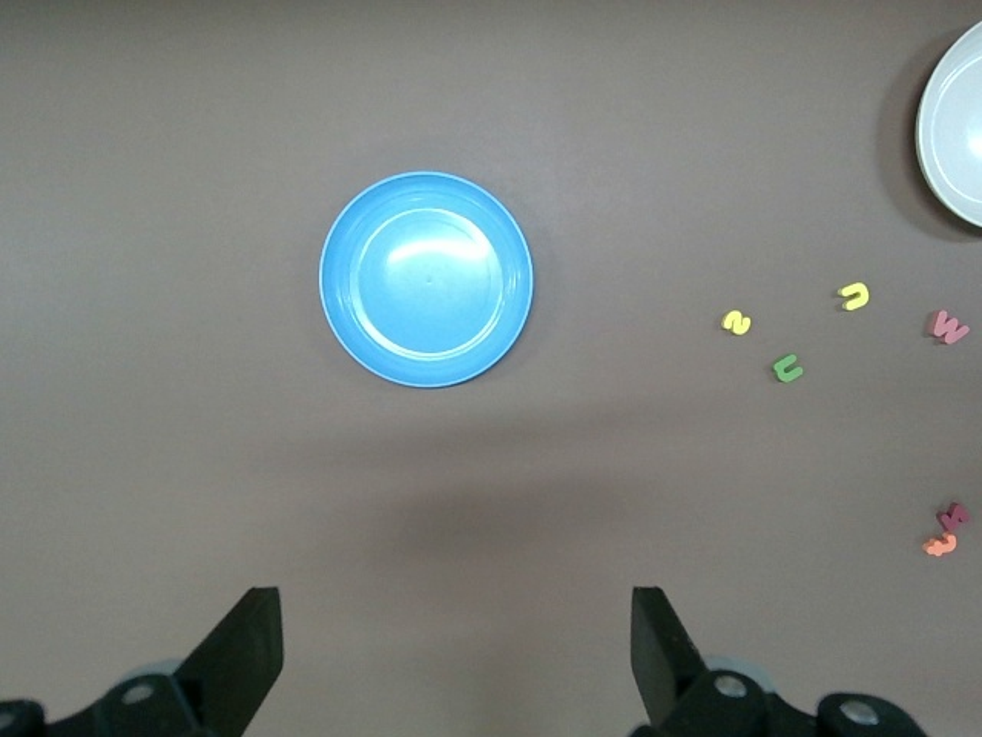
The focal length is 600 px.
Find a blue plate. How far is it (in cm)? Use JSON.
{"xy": [424, 261], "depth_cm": 56.5}
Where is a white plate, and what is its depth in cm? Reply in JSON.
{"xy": [949, 115], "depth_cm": 55.1}
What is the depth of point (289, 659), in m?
0.623
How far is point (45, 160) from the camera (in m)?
0.555
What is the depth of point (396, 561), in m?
0.610
